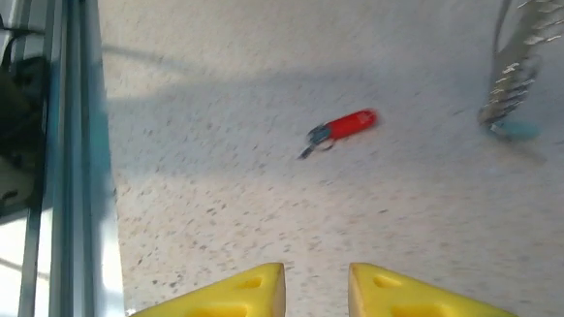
[request] Seen from the camera, does reaching the red key @ (344,126) from its left put the hand between the pale green tag @ (514,128) and the red key @ (344,126)?
[a] no [b] yes
[reply] [a] no
[request] Taking rightward in the camera view as positive, is the sideways position of the pale green tag @ (514,128) minus that of the gripper negative or positive?
[a] negative [b] positive
[reply] [b] positive
